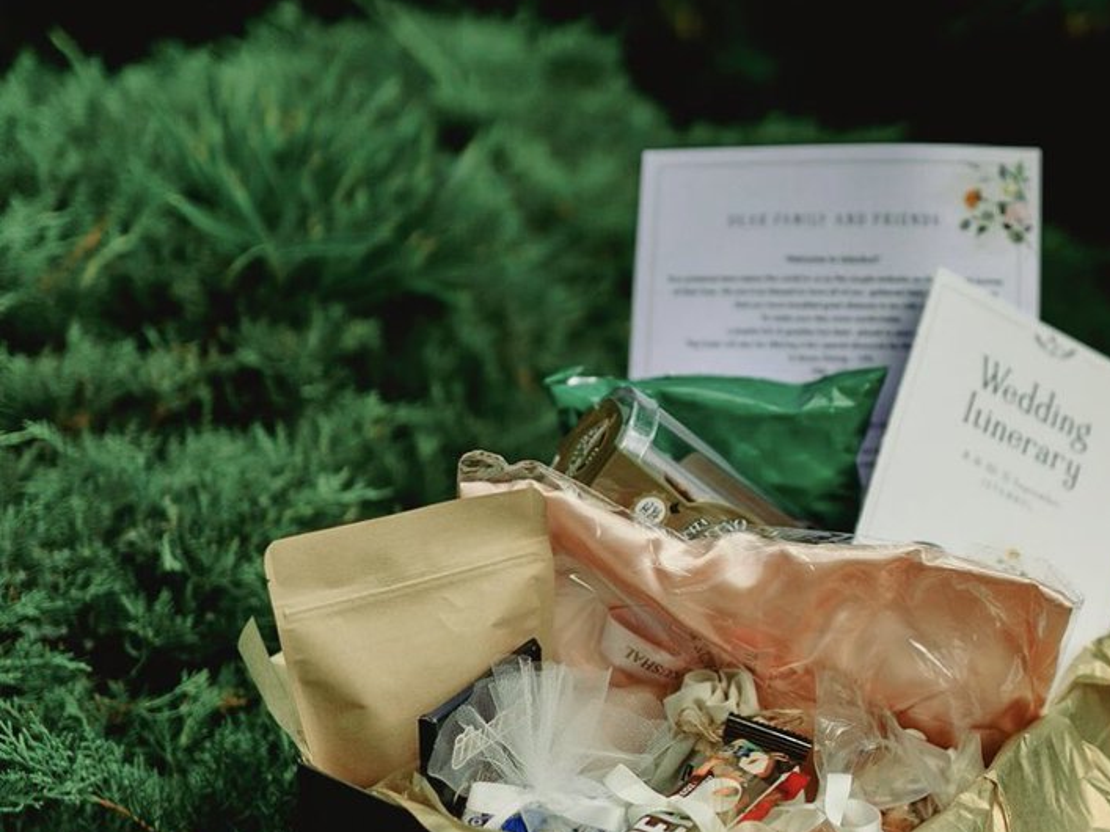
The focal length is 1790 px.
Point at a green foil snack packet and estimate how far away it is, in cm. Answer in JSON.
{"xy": [759, 429], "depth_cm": 76.2}
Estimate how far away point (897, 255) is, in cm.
82.3
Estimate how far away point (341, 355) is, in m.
0.888
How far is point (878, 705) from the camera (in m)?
0.654
